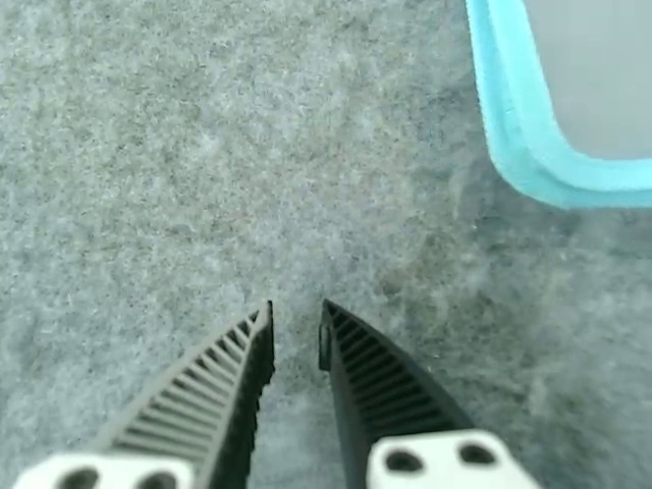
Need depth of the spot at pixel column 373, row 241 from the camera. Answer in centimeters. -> Roughly 15.2 centimeters from the viewpoint.
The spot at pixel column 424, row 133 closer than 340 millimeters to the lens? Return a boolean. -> true
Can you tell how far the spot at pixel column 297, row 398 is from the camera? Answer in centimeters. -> Somewhere near 14.1 centimeters.
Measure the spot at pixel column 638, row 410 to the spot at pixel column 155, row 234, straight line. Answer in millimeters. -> About 157 millimeters.
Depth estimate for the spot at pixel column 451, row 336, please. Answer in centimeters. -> Its depth is about 14.2 centimeters.
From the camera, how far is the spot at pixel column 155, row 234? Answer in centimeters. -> It's roughly 15.6 centimeters from the lens.
